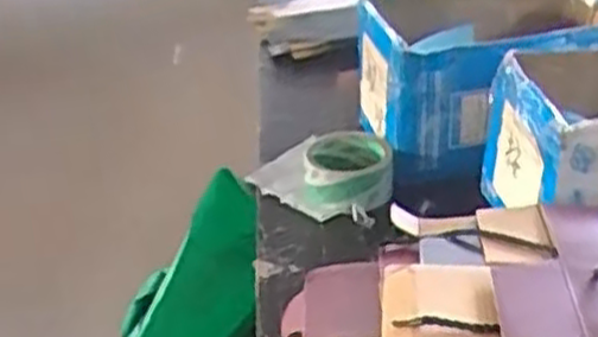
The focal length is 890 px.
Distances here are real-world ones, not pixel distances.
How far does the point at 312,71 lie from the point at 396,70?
23.0 centimetres

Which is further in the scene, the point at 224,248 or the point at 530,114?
the point at 224,248

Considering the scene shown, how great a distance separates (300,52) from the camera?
1062 mm

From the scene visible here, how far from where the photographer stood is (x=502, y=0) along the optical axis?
95.2 centimetres

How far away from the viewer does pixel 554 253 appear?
1.924ft

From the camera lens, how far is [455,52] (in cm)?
82.9

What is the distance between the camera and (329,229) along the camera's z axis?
848mm

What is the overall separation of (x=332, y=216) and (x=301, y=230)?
35 millimetres

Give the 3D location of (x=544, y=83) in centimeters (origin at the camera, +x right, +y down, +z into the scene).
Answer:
(22.8, -7.9, 82.3)

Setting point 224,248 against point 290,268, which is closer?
point 290,268

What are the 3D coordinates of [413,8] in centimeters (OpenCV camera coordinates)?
(11.7, -16.3, 90.6)

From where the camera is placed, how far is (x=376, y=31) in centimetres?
86.0

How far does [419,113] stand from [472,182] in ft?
0.322

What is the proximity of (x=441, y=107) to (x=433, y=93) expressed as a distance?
1.6 centimetres

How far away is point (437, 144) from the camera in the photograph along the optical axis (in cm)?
86.4

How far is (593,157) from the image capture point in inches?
27.89

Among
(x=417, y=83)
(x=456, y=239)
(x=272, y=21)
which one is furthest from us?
(x=272, y=21)

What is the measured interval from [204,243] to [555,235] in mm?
431

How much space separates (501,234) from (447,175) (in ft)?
0.866

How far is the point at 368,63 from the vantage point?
34.83 inches

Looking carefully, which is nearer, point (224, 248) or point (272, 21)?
point (224, 248)

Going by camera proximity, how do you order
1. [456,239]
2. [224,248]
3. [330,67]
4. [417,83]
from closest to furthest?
[456,239] → [417,83] → [224,248] → [330,67]

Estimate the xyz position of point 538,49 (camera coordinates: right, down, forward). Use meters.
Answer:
(0.219, -0.109, 0.811)
